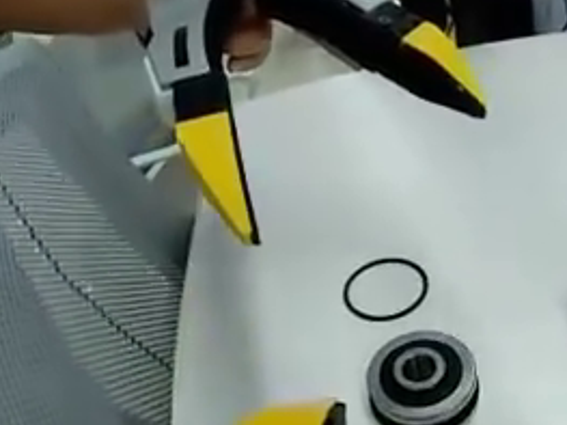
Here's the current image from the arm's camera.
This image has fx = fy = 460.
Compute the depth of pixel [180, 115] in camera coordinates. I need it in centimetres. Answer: It's about 16.7 cm away.
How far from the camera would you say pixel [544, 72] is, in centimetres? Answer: About 40.3 cm.
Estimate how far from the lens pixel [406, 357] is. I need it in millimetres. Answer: The camera is 162 mm from pixel [406, 357].
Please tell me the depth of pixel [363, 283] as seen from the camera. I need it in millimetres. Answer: About 233 mm from the camera.
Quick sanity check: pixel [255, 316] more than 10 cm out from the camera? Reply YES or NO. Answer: YES
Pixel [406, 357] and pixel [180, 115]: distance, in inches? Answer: Straight line: 4.8 in.
